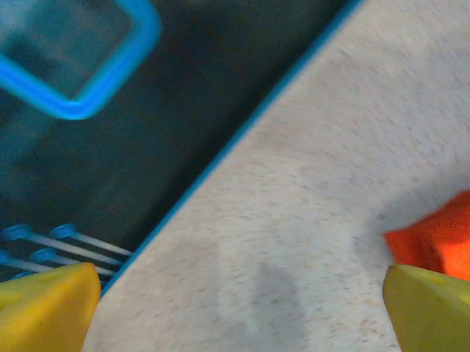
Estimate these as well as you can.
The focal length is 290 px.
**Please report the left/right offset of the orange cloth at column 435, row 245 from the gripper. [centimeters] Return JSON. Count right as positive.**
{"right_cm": 10.5}

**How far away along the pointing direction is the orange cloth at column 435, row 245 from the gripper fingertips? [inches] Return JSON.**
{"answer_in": 2.1}

